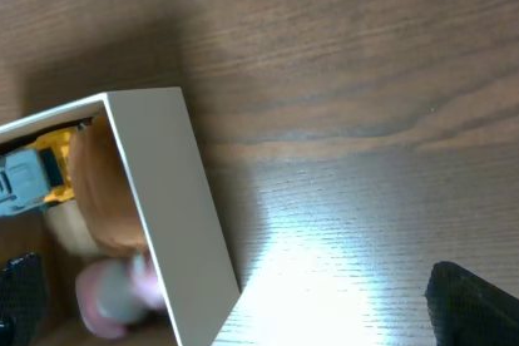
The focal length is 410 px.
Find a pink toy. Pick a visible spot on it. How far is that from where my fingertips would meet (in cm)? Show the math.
Where the fingertips would meet: at (232, 289), depth ≈ 9.5 cm
Pink toy: at (118, 287), depth ≈ 33.0 cm
Forward = object depth - fingertip depth = 33.0 - 9.5 = 23.5 cm
Right of the fingertips ≈ -9.3 cm
Down from the fingertips ≈ 8.5 cm
Total distance = √(forward² + right² + down²) = √(23.5² + (-9.3)² + 8.5²) = 26.7 cm
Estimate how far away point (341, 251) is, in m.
0.31
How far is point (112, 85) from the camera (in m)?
0.36
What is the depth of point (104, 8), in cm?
34.9
